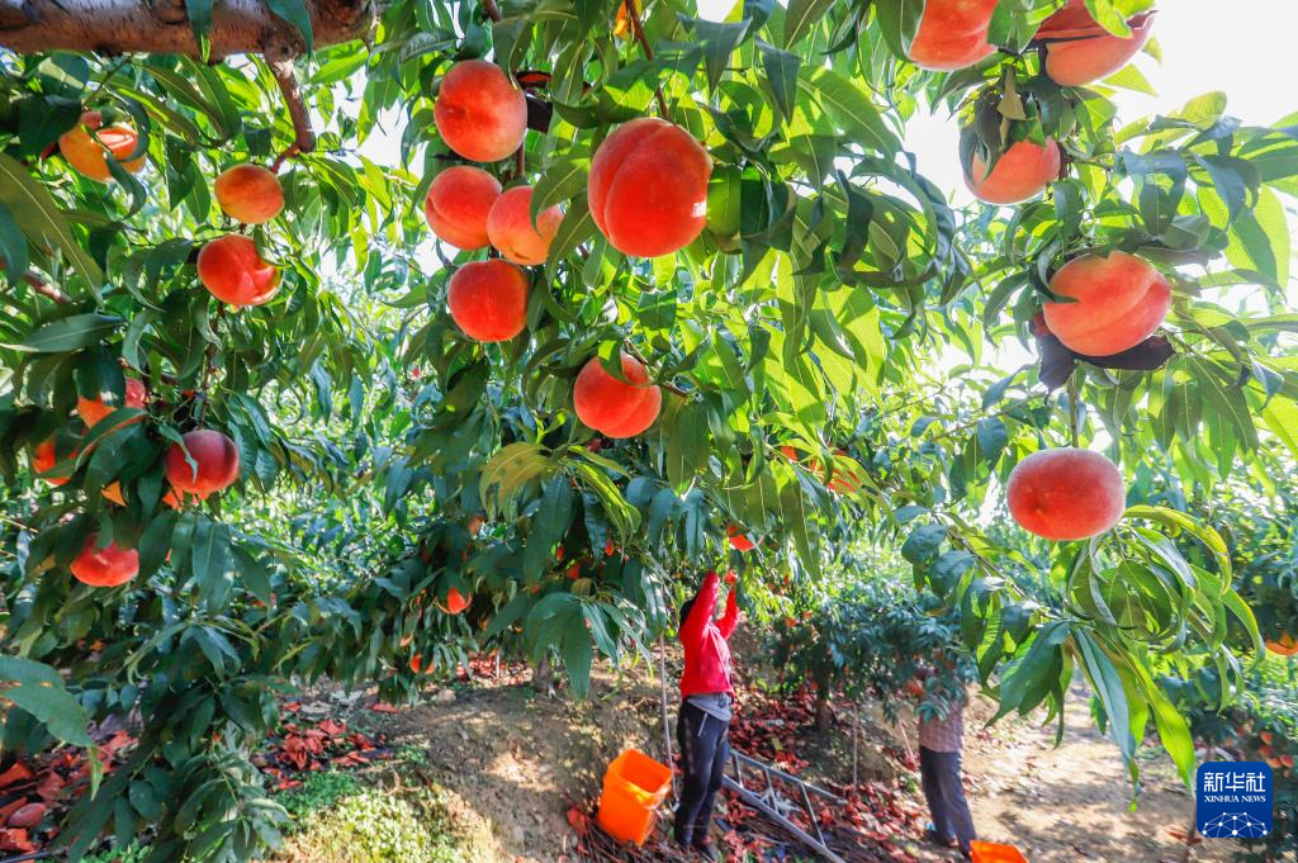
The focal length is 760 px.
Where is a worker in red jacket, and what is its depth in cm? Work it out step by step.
Pixel: (704, 711)
Edge pixels: (696, 849), (711, 572)
Apparent size = √((711 - 696)² + (849 - 572)²) = 277 px
Real size ≈ 177.8 cm
Depth = focal length · real size / apparent size = 760 · 177.8 / 277 = 487.8 cm
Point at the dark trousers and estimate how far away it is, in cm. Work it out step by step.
Pixel: (700, 771)
Edge pixels: (695, 842), (702, 711)
Apparent size = √((702 - 695)² + (842 - 711)²) = 131 px
Real size ≈ 82.6 cm
Depth = focal length · real size / apparent size = 760 · 82.6 / 131 = 479.2 cm
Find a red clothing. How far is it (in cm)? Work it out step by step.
Pixel: (707, 643)
Edge pixels: (702, 695), (714, 573)
Apparent size = √((714 - 702)² + (695 - 573)²) = 123 px
Real size ≈ 79.1 cm
Depth = focal length · real size / apparent size = 760 · 79.1 / 123 = 488.7 cm
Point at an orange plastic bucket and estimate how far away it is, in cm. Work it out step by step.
Pixel: (633, 796)
Edge pixels: (620, 840), (644, 754)
Apparent size = √((644 - 620)² + (840 - 754)²) = 89 px
Real size ≈ 54.6 cm
Depth = focal length · real size / apparent size = 760 · 54.6 / 89 = 466.2 cm
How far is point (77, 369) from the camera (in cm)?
200.6
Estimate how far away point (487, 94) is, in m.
1.631
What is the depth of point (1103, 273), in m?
1.644
